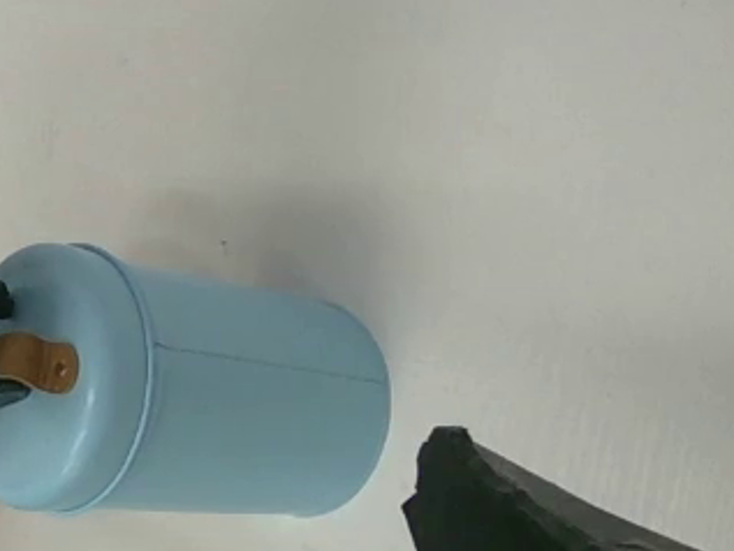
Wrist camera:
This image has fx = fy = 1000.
In camera coordinates, the surface at (x=397, y=512) has a depth of 45.0 cm.
In camera coordinates, the surface at (x=96, y=498) has a depth of 36.2 cm.
In camera coordinates, the surface at (x=732, y=364) has a depth of 37.3 cm.
In camera coordinates, the surface at (x=383, y=5) has a depth of 50.9 cm.
In camera coordinates, the surface at (x=670, y=519) has a depth of 37.6 cm.
In camera coordinates, the surface at (x=279, y=394) has a depth of 40.5 cm.
The camera is separated from the surface at (x=480, y=3) by 47.2 cm.
Measured in 3D, the distance from the surface at (x=397, y=512) to the surface at (x=732, y=364) is 15.1 cm.
